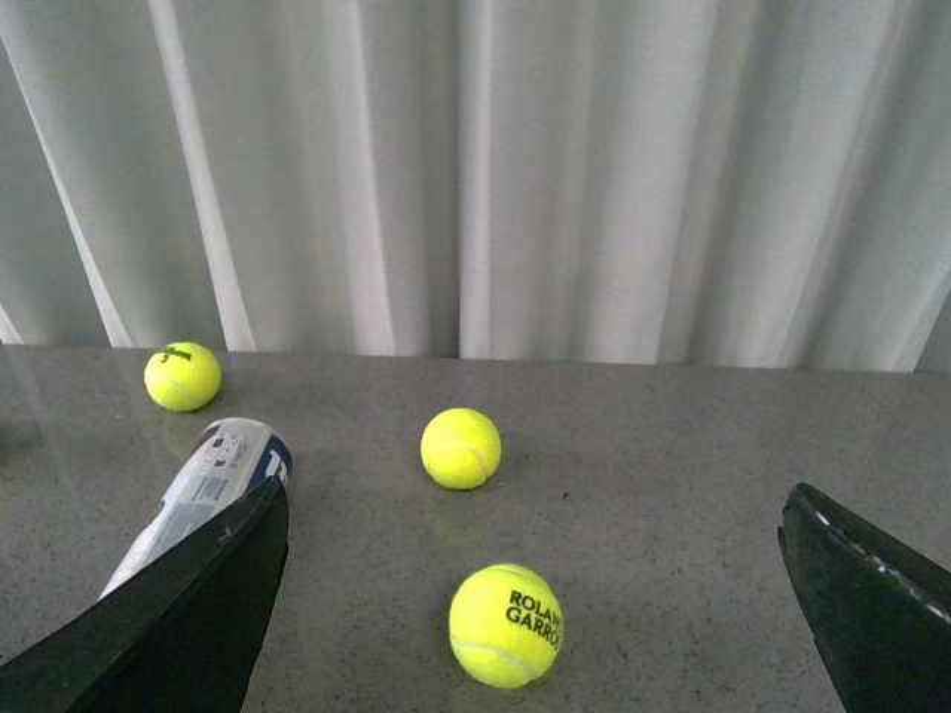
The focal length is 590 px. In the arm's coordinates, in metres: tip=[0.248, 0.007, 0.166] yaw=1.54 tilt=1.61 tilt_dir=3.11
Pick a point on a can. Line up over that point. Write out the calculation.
Can: at (201, 492)
Where the gripper would land: below the image
Offset right in the image ≈ -0.200 m
Offset up in the image ≈ 0.233 m
Image right, in the arm's axes = (cos(yaw), sin(yaw)) = (cos(1.54), sin(1.54)) = (0.031, 1.000)
Image up, in the arm's axes = (-sin(yaw), cos(yaw)) = (-1.000, 0.031)
Move = offset right × image right + offset up × image up = -0.200 × (0.031, 1.000) + 0.233 × (-1.000, 0.031) = (-0.239, -0.193) m
Target = tip + move = (0.248, 0.007) + (-0.239, -0.193) = (0.009, -0.186) m
Length of the move = √((-0.239)² + (-0.193)²) = 0.307 m
Already lined up (within 0.02 m)? 0.307 ≥ 0.02, so no
